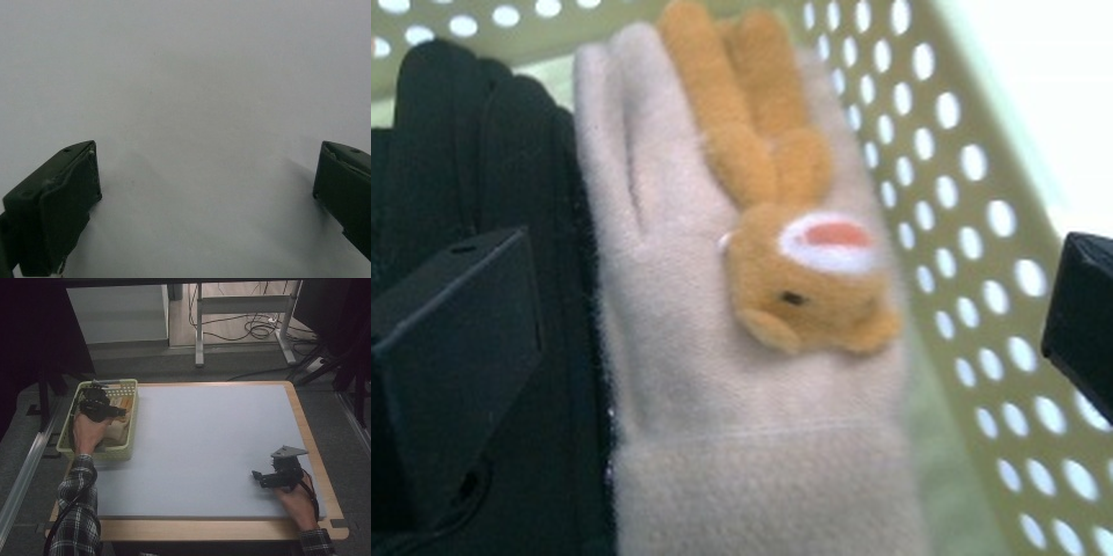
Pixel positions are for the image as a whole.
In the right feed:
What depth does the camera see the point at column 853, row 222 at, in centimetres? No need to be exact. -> ~13 cm
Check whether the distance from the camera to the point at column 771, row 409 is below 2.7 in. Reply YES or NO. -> NO
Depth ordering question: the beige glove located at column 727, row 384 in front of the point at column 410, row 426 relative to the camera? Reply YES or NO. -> NO
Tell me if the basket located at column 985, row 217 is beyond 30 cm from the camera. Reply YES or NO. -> NO
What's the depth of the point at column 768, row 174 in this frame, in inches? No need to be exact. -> ~6 in
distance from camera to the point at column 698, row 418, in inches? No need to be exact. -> ~5 in
